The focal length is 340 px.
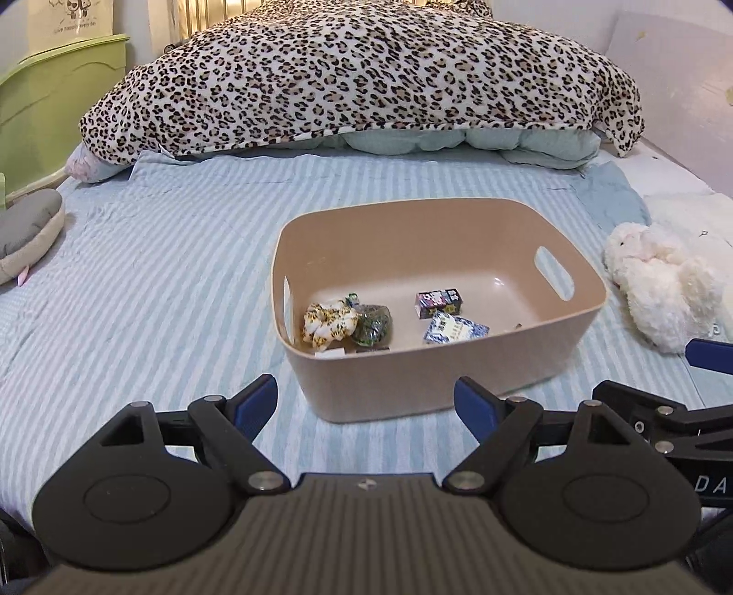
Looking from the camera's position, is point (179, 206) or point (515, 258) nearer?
point (515, 258)

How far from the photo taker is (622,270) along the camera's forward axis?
385 mm

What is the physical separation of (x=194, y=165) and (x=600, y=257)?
2.947 ft

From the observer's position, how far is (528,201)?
1.998 feet

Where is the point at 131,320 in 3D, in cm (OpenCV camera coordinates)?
(-31.1, 2.8, 37.3)

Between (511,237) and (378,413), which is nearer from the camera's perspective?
(378,413)

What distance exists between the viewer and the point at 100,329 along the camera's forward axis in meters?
0.356

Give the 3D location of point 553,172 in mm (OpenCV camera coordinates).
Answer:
(457, -311, 710)

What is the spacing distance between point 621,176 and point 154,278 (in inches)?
39.12

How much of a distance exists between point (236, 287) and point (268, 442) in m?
0.219

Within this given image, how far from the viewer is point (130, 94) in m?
0.615

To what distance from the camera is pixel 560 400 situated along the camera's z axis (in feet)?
1.014

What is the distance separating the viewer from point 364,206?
36.4 cm

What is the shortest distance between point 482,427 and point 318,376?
0.472ft

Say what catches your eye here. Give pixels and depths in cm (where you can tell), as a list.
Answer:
- small dark printed box (437, 301): 38.2 cm
- blue-white packet (453, 330): 35.6 cm
- grey plush (27, 233)
- dark green packet (374, 325): 35.2 cm
- white plush toy (660, 288): 31.1 cm
- tan plastic bin (320, 384): 24.1 cm

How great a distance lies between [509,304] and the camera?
0.410 m

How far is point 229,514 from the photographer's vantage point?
0.048 metres

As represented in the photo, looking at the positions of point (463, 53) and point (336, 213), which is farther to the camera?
point (463, 53)
